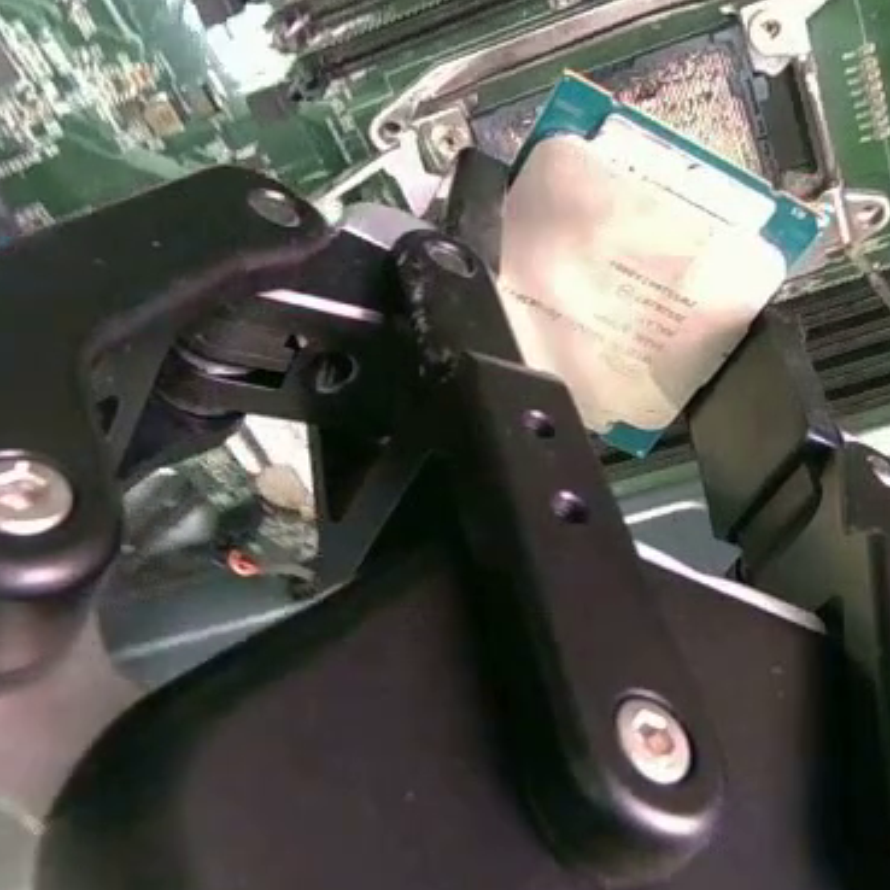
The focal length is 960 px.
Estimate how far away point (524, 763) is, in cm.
6.4
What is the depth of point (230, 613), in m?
0.29
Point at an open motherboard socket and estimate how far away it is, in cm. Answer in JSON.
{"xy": [686, 83], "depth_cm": 20.0}
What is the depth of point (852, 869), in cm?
7.1
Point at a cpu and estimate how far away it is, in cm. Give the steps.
Pixel: (630, 266)
Edge pixels: (504, 207), (739, 341)
Apparent span = √((739 − 504)² + (341 − 207)²) = 271 px
True span ≈ 4.3 cm
Distance from the camera = focal length × true span ÷ apparent span = 960 × 4.3 ÷ 271 = 15.2 cm
